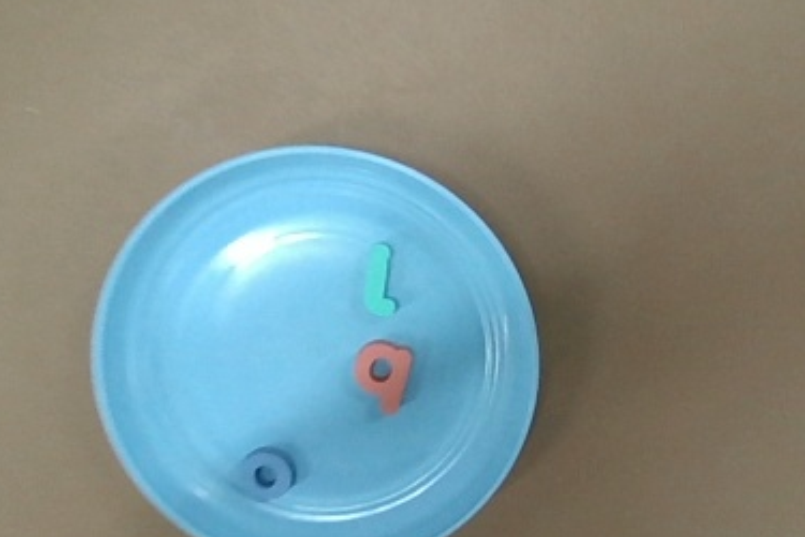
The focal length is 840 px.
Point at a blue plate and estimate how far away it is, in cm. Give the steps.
Pixel: (316, 334)
Opposite edges: (93, 359), (537, 359)
Size in the image = 537 - 93 = 444 px
True size ~ 19.5 cm
Depth = focal length * true size / size in the image = 840 * 19.5 / 444 = 36.9 cm
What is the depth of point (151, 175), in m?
0.37
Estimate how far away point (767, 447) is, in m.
0.41
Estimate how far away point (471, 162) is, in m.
0.37
